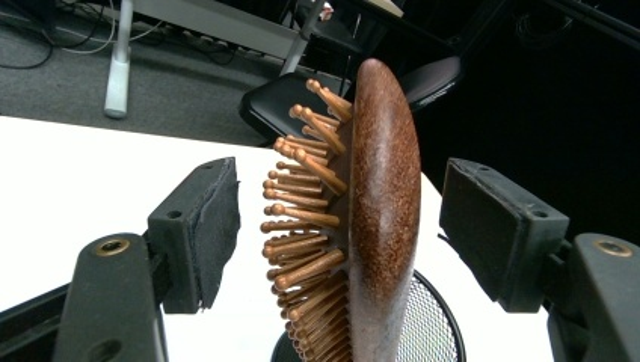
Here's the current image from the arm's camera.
(1) nearer the camera? the spot at x=465, y=245 or the spot at x=127, y=106
Solution: the spot at x=465, y=245
(2) nearer the camera? the spot at x=27, y=297 or the spot at x=267, y=323
Solution: the spot at x=27, y=297
(3) nearer the camera? the spot at x=56, y=42 or the spot at x=586, y=208
Solution: the spot at x=586, y=208
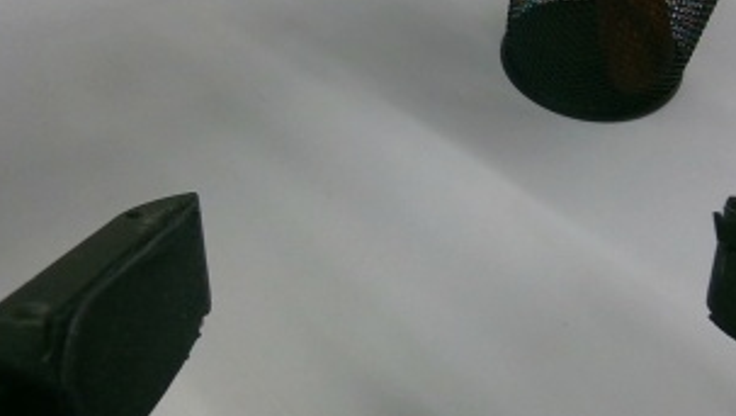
(4) nearer the camera? the spot at x=13, y=91 or the spot at x=309, y=322
Solution: the spot at x=309, y=322
(5) nearer the camera? the spot at x=360, y=370 or the spot at x=603, y=64
Solution: the spot at x=360, y=370
